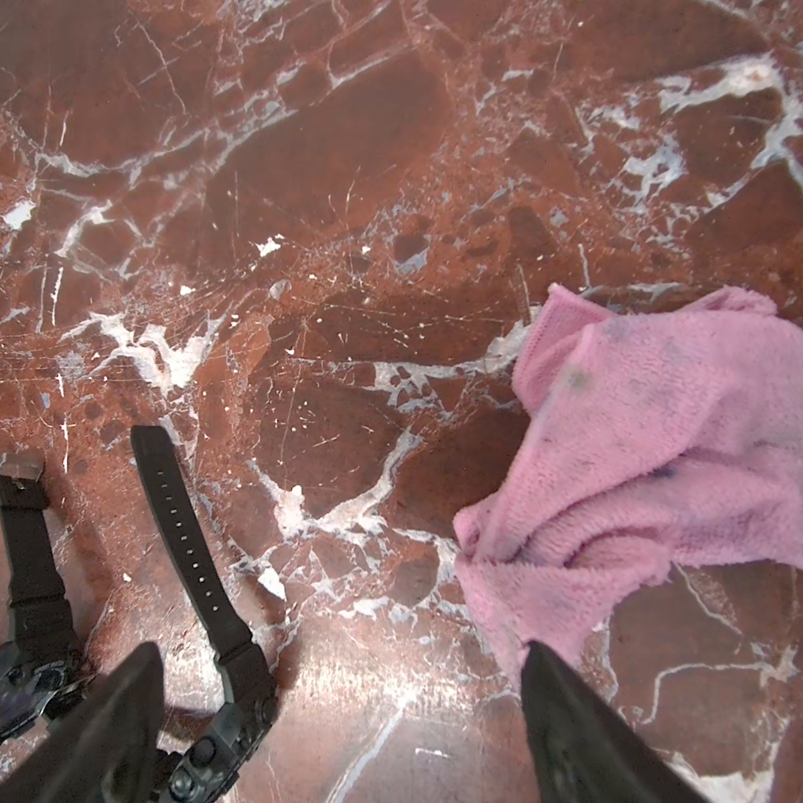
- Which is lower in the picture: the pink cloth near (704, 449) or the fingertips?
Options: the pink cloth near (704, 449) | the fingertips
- the fingertips
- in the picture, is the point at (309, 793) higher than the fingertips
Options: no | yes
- no
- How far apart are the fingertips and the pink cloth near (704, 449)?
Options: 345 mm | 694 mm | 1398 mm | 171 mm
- 171 mm
